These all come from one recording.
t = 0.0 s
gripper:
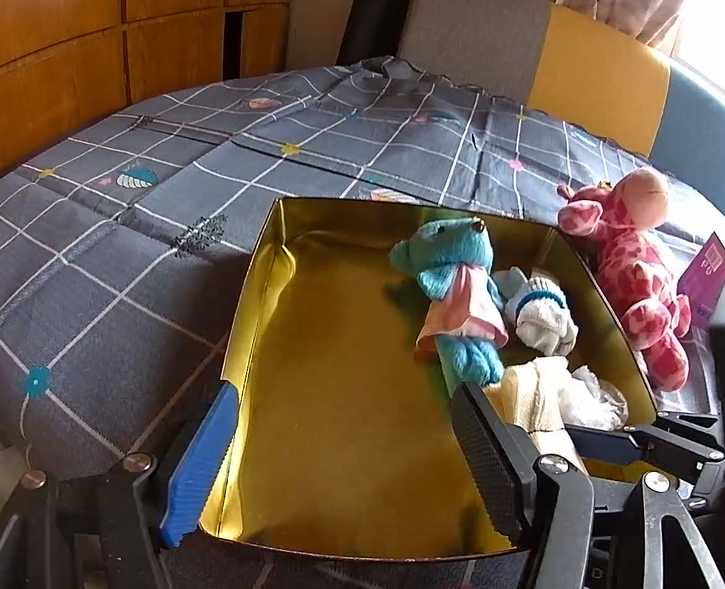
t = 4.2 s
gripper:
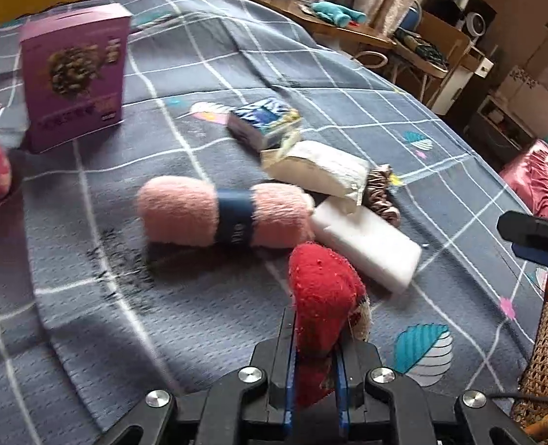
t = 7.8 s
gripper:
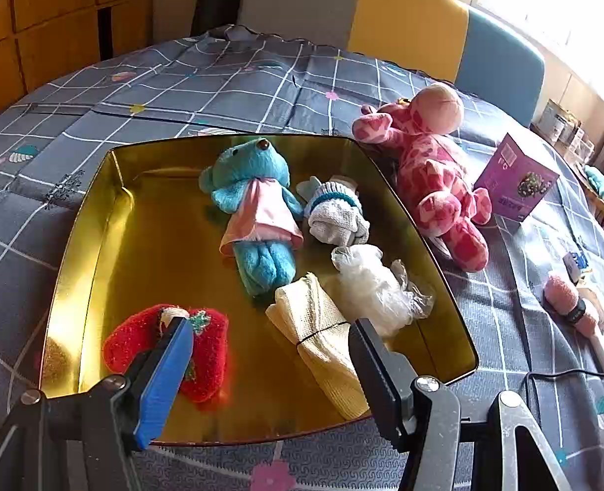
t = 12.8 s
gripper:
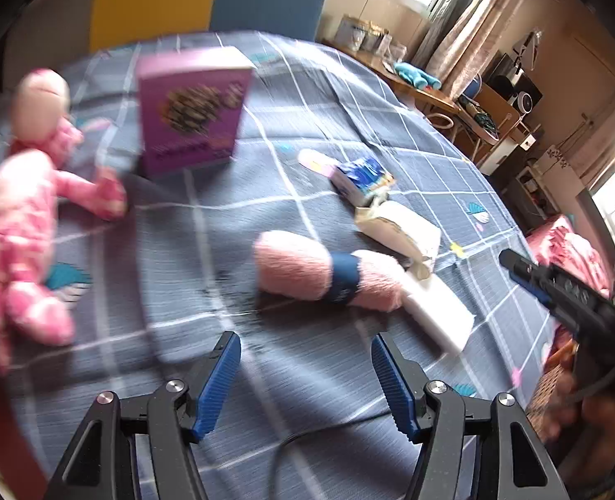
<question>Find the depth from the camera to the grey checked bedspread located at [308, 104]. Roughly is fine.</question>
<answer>39cm</answer>
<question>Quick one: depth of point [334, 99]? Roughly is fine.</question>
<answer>40cm</answer>
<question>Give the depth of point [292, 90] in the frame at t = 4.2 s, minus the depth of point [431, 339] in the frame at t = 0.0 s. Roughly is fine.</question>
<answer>15cm</answer>
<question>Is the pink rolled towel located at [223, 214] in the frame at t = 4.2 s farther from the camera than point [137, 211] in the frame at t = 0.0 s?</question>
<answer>no</answer>
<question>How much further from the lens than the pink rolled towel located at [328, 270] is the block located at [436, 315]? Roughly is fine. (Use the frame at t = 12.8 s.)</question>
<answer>3cm</answer>
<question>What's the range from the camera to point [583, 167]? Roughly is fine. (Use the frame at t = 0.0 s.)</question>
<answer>61cm</answer>
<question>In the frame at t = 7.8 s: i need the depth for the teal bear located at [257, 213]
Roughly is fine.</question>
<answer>23cm</answer>
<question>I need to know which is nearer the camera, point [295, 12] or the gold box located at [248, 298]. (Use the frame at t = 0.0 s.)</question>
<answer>the gold box located at [248, 298]</answer>
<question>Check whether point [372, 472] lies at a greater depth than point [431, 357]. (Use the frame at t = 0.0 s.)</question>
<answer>no</answer>
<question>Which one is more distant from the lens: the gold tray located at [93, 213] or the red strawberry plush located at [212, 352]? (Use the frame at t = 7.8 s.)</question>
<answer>the gold tray</answer>
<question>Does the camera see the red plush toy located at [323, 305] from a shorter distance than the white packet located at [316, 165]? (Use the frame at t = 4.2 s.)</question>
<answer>yes</answer>
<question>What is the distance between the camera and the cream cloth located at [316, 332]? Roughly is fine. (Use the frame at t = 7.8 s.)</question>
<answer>20cm</answer>
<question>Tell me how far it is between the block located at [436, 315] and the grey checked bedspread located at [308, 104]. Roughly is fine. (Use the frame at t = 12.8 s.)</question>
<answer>38cm</answer>
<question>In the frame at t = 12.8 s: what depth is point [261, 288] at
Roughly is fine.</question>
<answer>20cm</answer>
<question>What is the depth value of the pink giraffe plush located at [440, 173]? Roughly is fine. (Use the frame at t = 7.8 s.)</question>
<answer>27cm</answer>
